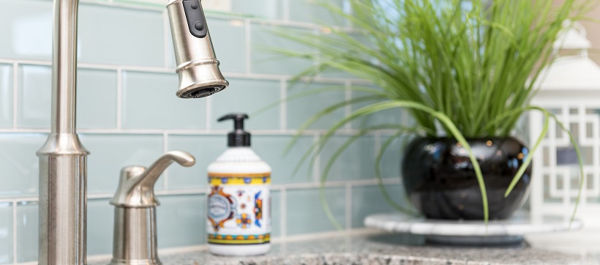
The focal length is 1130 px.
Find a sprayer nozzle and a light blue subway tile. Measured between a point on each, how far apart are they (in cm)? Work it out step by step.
Sprayer nozzle: at (200, 91), depth ≈ 122.4 cm
Light blue subway tile: at (86, 97), depth ≈ 148.5 cm
Difference in the image plane ≈ 17.2 cm
Depth difference = 148.5 - 122.4 = 26.1 cm
Total distance = √(difference in the image plane² + depth difference²) = √(17.2² + 26.1²) = 31.3 cm
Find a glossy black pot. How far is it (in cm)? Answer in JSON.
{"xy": [457, 178], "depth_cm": 155.8}
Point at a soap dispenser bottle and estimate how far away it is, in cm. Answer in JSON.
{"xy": [238, 197], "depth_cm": 149.1}
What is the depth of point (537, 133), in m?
1.762
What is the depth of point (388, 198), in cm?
177.5
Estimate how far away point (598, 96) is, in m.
1.758
